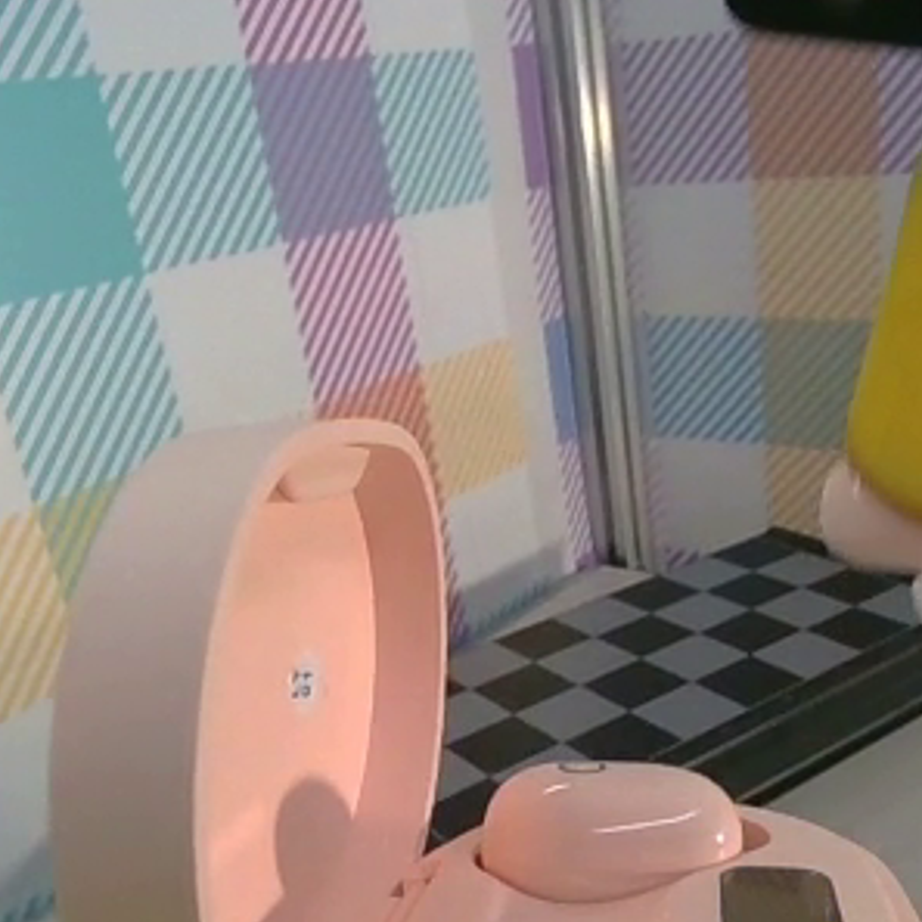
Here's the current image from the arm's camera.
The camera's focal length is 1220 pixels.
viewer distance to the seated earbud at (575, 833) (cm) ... 8.7
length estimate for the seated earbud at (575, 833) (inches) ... 0.8
